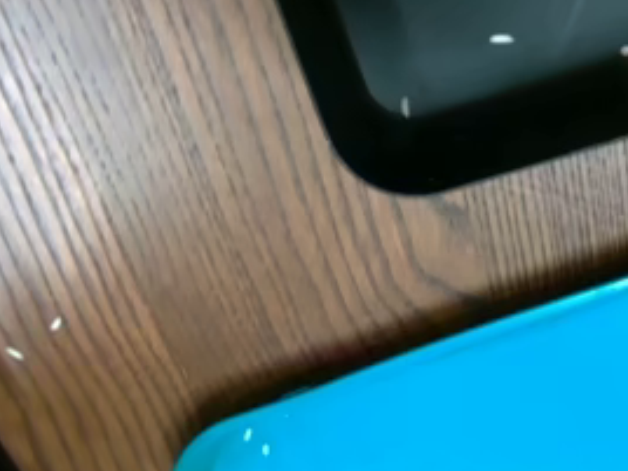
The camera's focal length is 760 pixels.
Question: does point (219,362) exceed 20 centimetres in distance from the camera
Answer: Yes

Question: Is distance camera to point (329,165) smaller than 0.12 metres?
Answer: No

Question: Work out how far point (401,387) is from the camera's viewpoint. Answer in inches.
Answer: 11.5

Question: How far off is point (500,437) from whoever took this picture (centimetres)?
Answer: 30.0

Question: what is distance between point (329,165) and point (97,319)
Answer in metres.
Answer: 0.107

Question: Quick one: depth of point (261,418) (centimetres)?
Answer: 29.8

